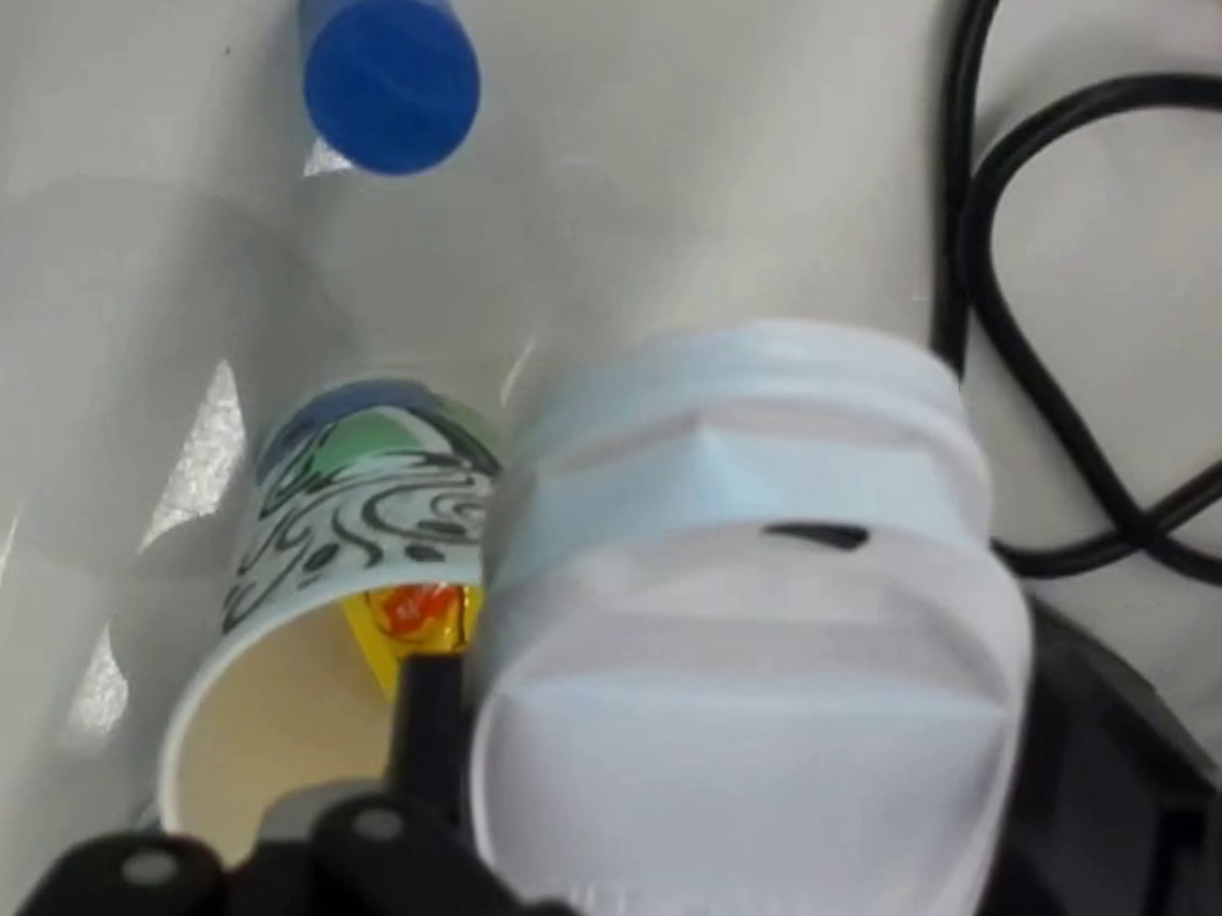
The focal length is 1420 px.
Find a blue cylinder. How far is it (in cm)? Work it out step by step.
Pixel: (388, 51)
Opposite edges: (305, 64), (473, 49)
Size in pixels = √((473 − 305)² + (64 − 49)²) = 169 px
True size ≈ 2.8 cm
Distance = focal length × true size ÷ size in pixels = 1420 × 2.8 ÷ 169 = 23.5 cm
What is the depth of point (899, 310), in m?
0.337
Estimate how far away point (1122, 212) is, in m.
0.330
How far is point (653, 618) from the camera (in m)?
0.146
